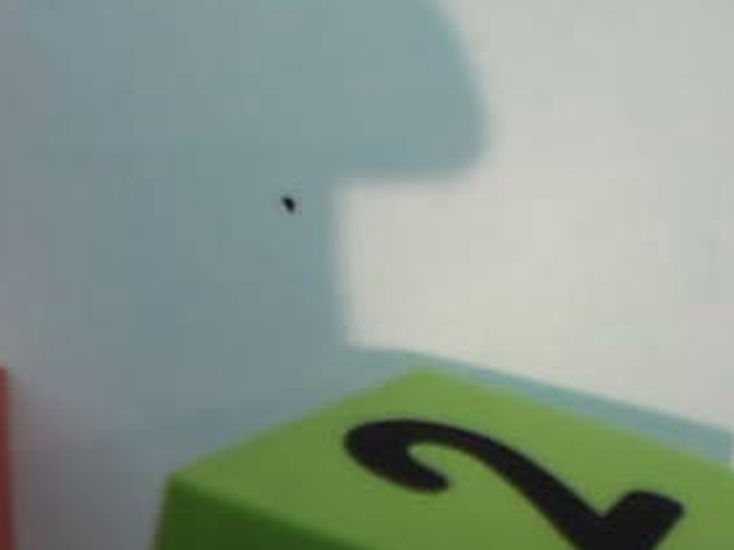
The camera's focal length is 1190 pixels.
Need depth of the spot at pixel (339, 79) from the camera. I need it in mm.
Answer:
Depth: 148 mm.
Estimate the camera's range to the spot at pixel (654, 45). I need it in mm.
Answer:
It's roughly 147 mm from the lens.
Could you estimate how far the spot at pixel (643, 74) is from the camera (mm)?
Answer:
147 mm, roughly.
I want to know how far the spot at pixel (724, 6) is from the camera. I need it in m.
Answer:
0.15 m from the camera.
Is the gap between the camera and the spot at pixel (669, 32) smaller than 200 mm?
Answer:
yep
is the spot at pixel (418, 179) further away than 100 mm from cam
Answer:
yep
